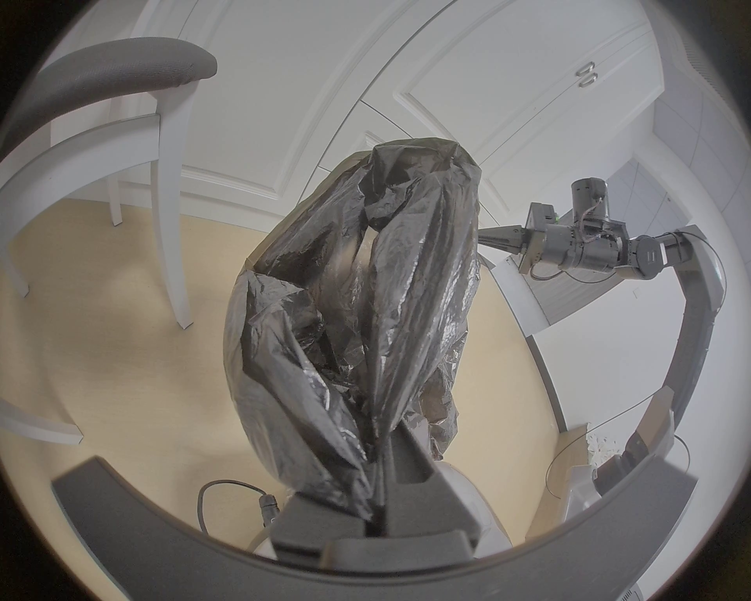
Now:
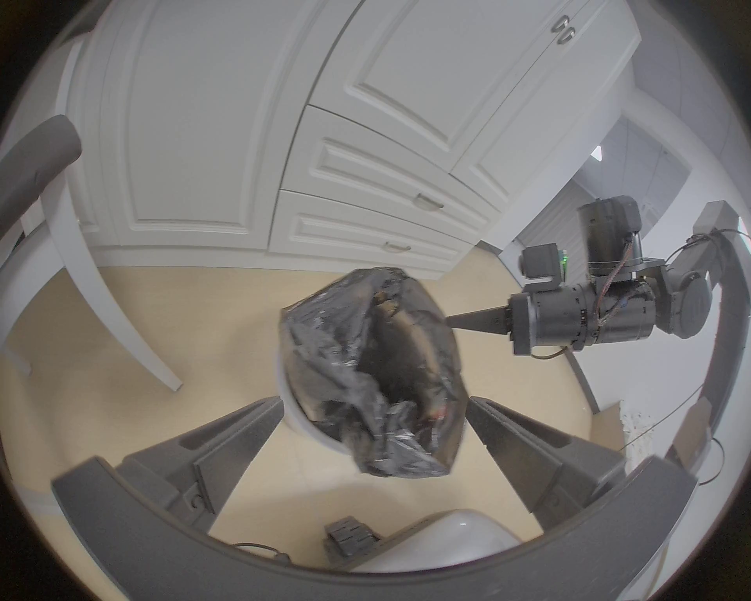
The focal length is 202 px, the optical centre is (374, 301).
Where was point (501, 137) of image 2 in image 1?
[511, 160]
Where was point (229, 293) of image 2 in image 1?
[247, 251]
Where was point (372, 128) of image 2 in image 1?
[407, 132]
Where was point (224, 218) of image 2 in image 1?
[260, 181]
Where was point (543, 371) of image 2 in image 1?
[518, 382]
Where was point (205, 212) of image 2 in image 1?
[245, 171]
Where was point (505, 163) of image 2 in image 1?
[510, 183]
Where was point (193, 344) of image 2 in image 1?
[208, 288]
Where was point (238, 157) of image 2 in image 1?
[289, 129]
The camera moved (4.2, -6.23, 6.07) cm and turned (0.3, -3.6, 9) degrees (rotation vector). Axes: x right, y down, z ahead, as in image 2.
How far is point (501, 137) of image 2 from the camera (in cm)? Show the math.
Match in image 1: (511, 160)
Lens distortion: too large to triangulate
Estimated depth ≈ 41.5 cm
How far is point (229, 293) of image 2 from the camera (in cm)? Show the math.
Match in image 1: (247, 251)
Lens distortion: too large to triangulate
Estimated depth ≈ 46.2 cm
